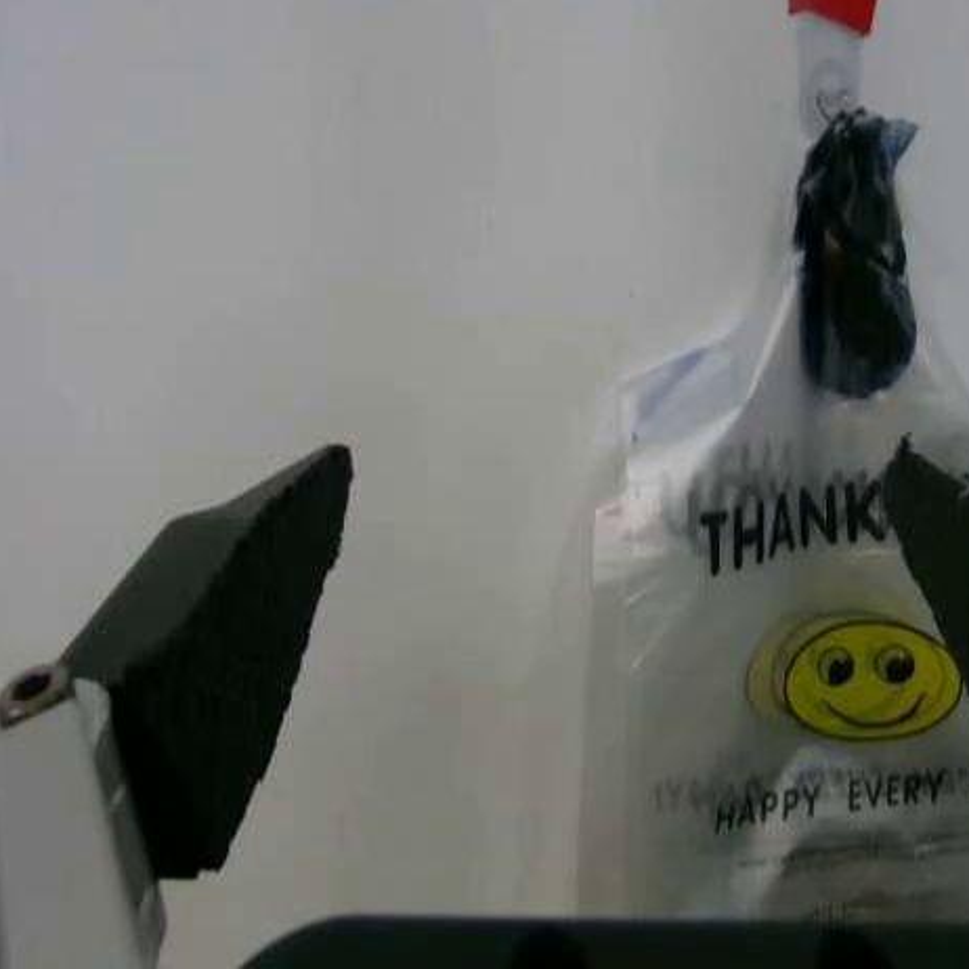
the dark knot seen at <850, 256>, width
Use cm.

Just about 6.0 centimeters.

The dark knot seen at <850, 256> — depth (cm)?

I'd estimate 39.7 centimeters.

